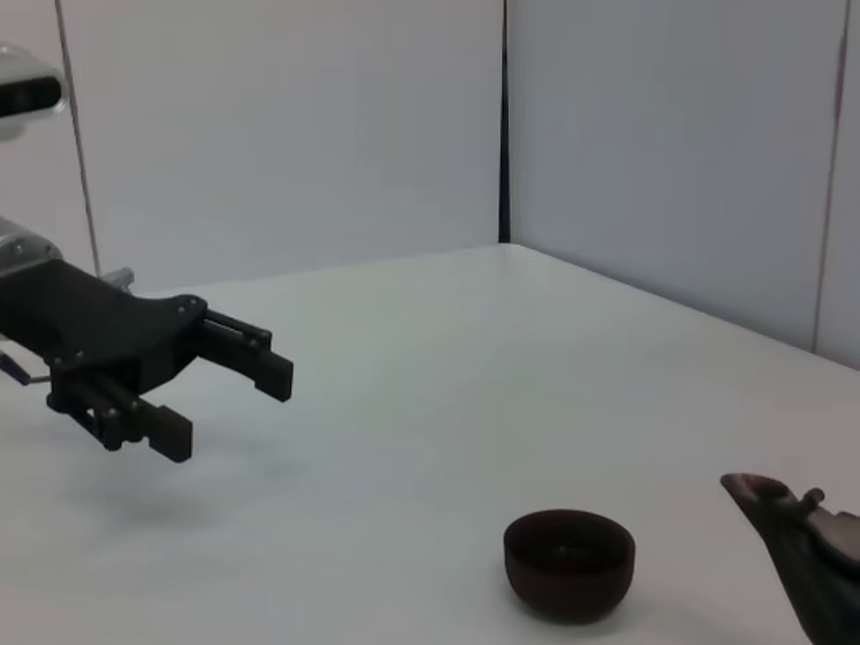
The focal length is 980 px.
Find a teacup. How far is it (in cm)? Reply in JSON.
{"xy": [567, 564], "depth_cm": 40.8}
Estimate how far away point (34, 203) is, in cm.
83.7
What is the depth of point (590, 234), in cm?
88.2
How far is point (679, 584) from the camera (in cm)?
41.7
